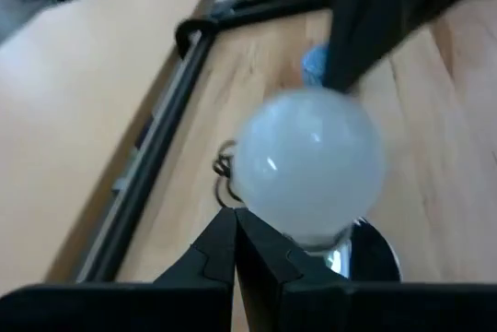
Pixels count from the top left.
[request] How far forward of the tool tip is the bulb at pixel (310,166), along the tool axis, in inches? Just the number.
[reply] 0.5
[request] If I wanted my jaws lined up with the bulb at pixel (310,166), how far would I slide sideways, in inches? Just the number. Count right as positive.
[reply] 1.2
